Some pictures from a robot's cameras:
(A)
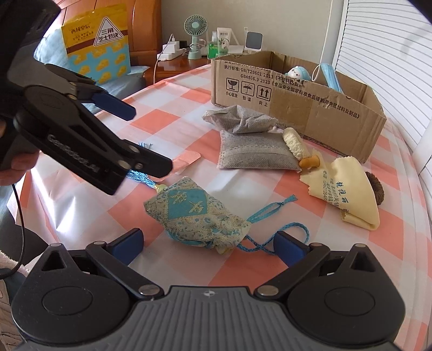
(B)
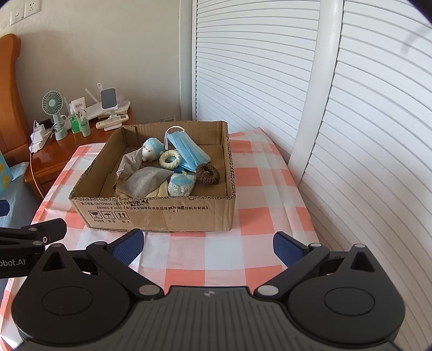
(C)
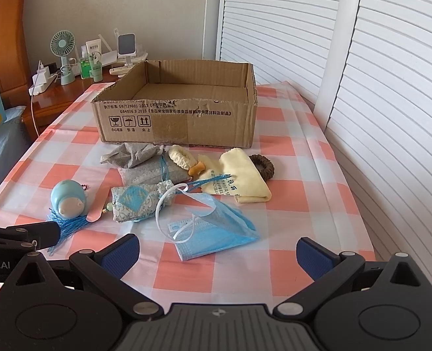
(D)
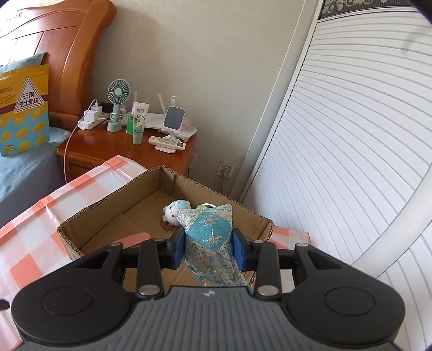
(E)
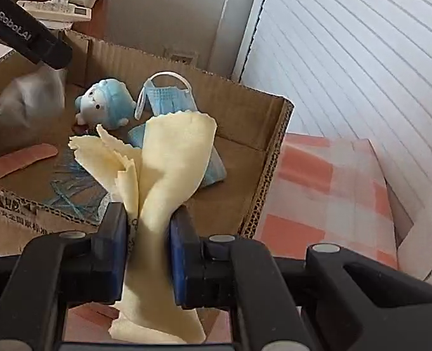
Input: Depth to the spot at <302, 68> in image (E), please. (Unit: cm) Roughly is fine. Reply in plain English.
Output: I'd say 79 centimetres.
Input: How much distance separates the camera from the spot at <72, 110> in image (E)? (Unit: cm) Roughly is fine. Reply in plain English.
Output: I'd estimate 45 centimetres.
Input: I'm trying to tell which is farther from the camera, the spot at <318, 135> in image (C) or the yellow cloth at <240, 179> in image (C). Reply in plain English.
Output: I think the spot at <318, 135> in image (C).
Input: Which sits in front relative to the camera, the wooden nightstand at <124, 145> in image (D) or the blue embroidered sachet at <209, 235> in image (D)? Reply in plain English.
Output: The blue embroidered sachet is closer to the camera.
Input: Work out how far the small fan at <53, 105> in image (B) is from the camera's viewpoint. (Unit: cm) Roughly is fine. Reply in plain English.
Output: Somewhere near 58 centimetres.
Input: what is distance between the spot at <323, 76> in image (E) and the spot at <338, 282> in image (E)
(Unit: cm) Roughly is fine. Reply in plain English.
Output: About 67 centimetres.
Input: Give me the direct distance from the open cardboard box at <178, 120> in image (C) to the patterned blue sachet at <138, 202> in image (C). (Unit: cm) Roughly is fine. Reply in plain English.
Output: My estimate is 14 centimetres.
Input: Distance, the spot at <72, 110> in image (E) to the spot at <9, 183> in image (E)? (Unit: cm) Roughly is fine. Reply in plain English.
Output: It comes to 13 centimetres.
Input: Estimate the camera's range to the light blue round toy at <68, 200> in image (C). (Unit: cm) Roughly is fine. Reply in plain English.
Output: It's about 24 centimetres away.
